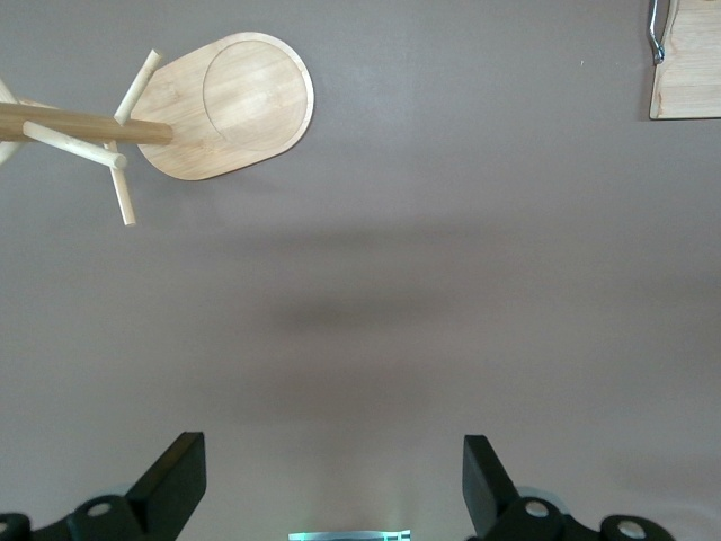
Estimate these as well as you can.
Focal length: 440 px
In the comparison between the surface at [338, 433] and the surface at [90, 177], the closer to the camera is the surface at [90, 177].
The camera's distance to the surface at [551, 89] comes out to 51 cm.
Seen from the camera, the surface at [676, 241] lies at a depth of 57 cm.
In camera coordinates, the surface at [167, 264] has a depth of 56 cm.
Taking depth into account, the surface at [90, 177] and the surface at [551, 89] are 57 cm apart.
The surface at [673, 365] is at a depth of 62 cm.
